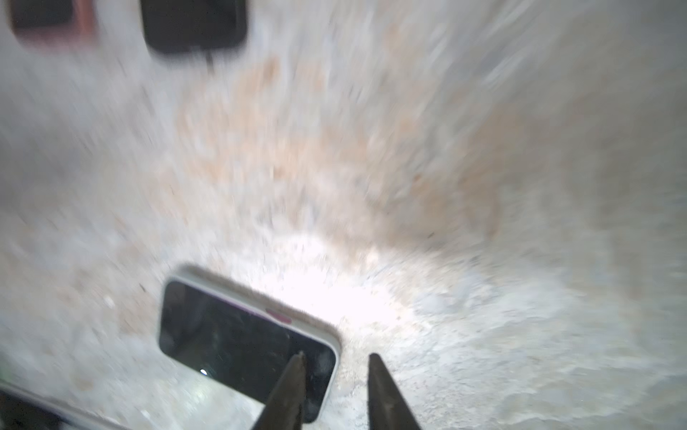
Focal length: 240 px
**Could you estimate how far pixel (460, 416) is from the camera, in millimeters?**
166 mm

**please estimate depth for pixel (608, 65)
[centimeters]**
12.0 cm

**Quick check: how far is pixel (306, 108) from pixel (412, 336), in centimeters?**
15.8 cm

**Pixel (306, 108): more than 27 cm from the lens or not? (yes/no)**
no

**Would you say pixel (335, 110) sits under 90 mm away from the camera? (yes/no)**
no

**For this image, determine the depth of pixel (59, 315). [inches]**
9.4 in

